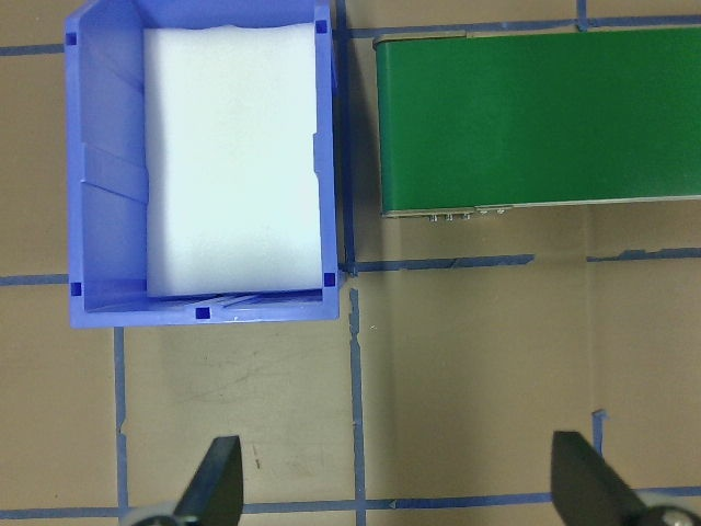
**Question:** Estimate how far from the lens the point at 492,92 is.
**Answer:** ~0.449 m.

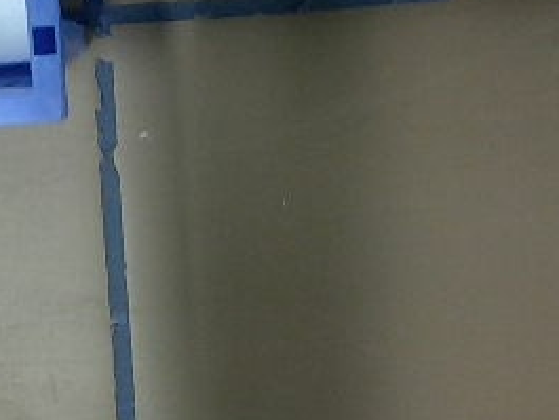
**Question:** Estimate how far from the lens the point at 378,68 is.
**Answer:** ~0.467 m.

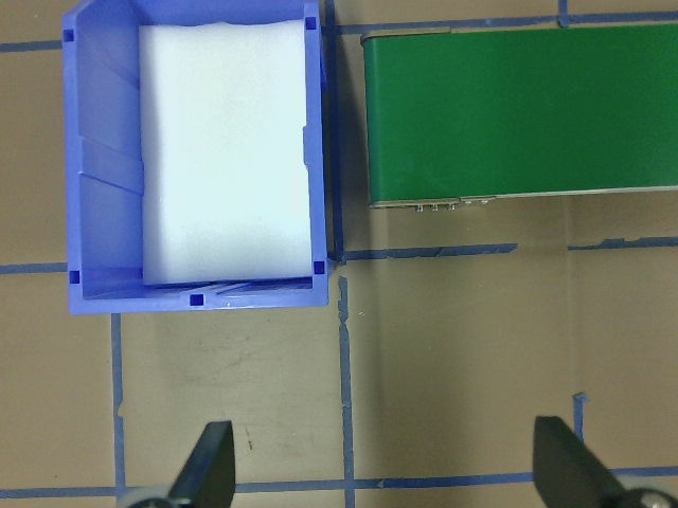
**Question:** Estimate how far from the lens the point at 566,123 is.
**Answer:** ~0.445 m.

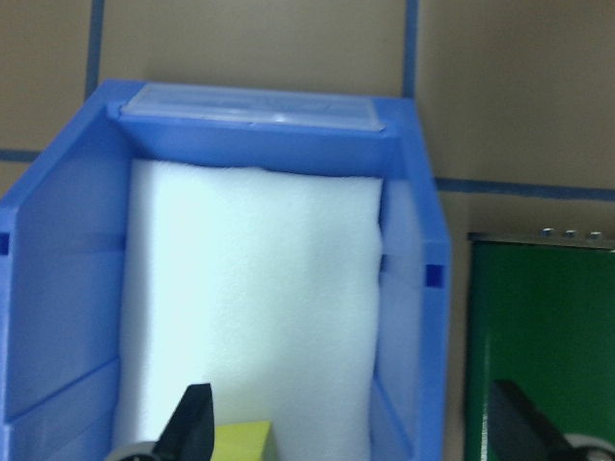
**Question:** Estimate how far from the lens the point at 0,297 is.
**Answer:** ~0.205 m.

